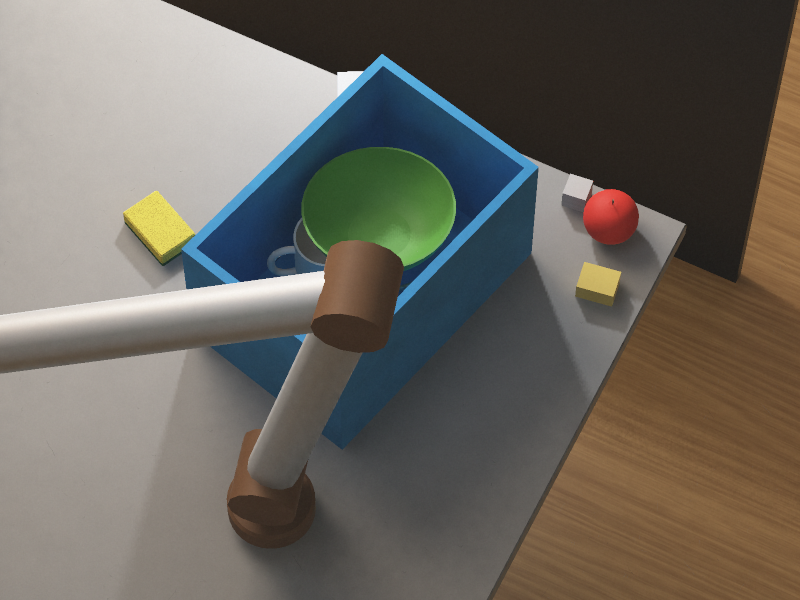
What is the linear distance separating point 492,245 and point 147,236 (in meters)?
0.47

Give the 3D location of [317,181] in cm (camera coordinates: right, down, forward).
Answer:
(-10.6, -15.2, 376.0)

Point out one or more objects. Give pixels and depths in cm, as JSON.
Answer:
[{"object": "bowl", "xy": [380, 203], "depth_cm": 379.7}]

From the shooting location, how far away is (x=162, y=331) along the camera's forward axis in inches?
126.10

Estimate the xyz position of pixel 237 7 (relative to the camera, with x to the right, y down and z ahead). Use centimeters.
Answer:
(-25.6, -46.0, 462.0)

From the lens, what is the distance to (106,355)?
10.625 ft

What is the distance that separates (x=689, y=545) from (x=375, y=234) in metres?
0.89

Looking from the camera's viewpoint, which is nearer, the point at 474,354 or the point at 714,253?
the point at 474,354

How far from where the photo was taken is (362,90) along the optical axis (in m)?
3.76

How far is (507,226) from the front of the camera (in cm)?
373.3

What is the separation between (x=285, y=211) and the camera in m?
3.79

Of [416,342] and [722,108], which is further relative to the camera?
[722,108]

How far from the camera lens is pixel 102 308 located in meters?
3.23

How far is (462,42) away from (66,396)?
3.124 ft

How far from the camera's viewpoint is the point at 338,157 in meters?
3.77

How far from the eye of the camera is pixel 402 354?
3706 mm

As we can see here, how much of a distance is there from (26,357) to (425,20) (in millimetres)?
1311

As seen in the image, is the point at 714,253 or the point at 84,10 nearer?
the point at 84,10
